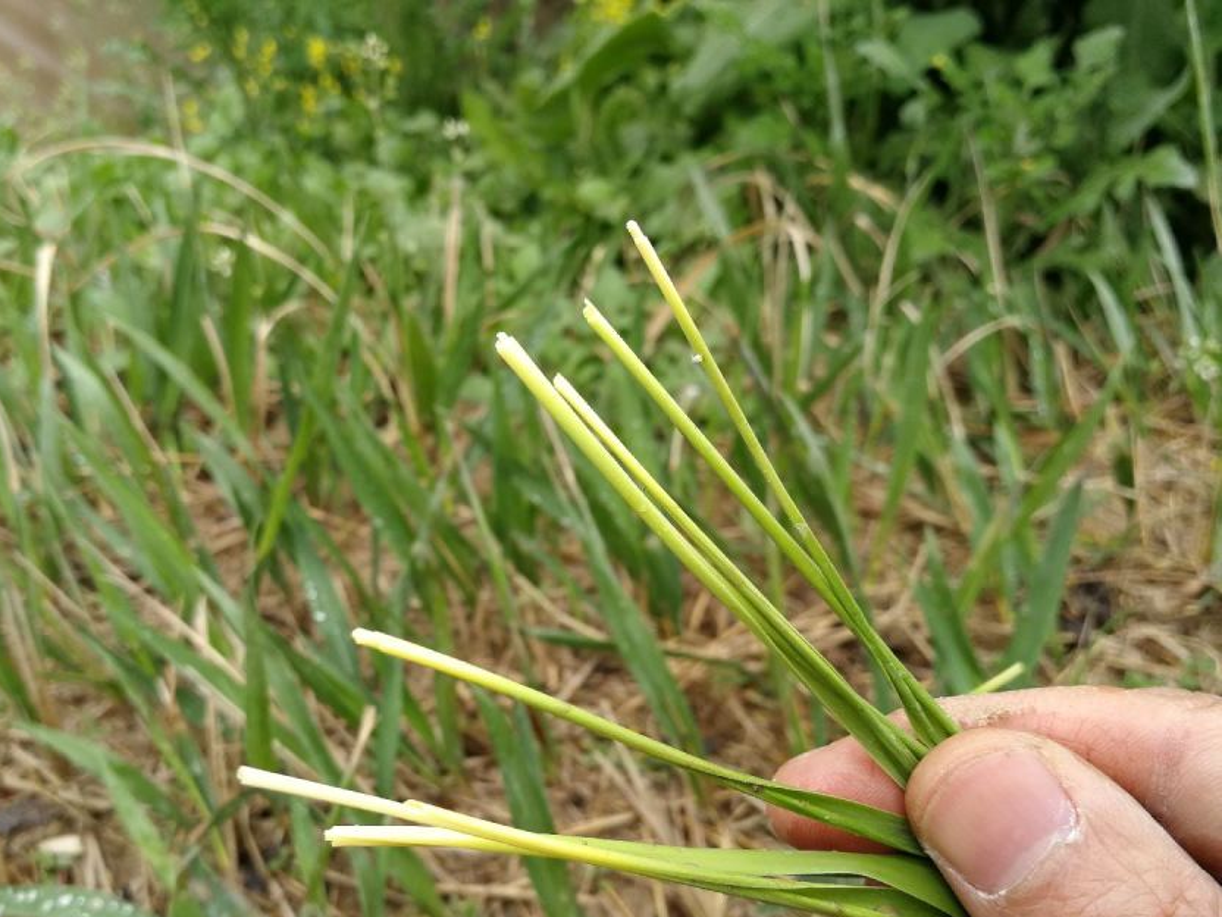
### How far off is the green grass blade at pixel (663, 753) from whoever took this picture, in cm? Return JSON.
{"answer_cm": 15.3}

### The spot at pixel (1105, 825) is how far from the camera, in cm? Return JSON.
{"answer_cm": 18.4}

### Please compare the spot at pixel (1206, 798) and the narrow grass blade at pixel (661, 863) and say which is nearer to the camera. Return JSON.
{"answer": "narrow grass blade at pixel (661, 863)"}

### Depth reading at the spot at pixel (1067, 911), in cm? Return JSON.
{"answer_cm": 18.2}

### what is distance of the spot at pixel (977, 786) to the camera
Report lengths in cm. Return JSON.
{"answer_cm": 18.0}

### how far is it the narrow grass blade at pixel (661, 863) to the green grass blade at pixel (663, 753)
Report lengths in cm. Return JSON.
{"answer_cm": 1.2}

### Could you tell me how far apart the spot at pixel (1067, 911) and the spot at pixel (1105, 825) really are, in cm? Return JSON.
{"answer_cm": 1.2}

